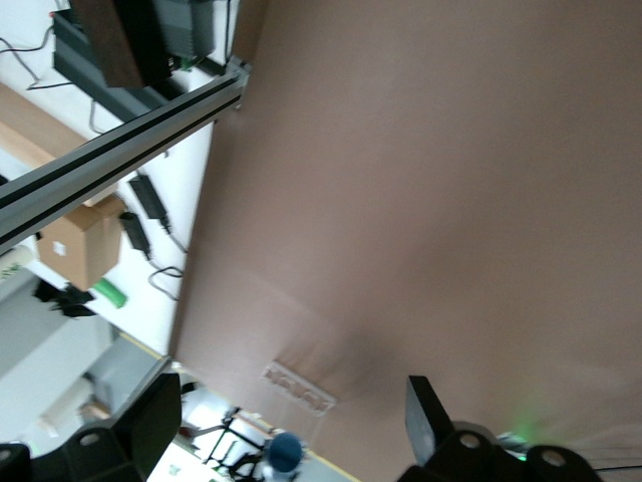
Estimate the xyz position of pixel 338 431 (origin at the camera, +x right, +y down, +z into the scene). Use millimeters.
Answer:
(51, 642, 1315)

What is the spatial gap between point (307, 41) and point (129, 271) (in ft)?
3.129

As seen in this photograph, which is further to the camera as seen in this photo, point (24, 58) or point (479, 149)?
point (24, 58)

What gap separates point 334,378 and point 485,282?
1.900ft

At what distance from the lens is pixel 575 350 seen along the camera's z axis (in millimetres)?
724

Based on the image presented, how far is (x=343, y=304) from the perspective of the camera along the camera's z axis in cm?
90.8

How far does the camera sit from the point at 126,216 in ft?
3.308

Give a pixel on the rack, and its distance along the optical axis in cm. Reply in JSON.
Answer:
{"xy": [299, 390], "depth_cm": 123.6}

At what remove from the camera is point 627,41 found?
438 millimetres

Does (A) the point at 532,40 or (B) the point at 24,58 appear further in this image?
(B) the point at 24,58

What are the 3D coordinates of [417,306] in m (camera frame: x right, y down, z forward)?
(0.199, 0.135, 0.819)

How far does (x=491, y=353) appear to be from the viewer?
81.7cm

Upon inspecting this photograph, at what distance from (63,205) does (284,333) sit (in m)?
0.769

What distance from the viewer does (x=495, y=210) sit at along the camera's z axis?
621 millimetres

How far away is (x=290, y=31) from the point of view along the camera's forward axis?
57.7 cm

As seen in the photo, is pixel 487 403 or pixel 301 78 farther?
pixel 487 403

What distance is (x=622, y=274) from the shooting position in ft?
1.969

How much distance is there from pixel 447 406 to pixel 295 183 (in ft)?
2.271
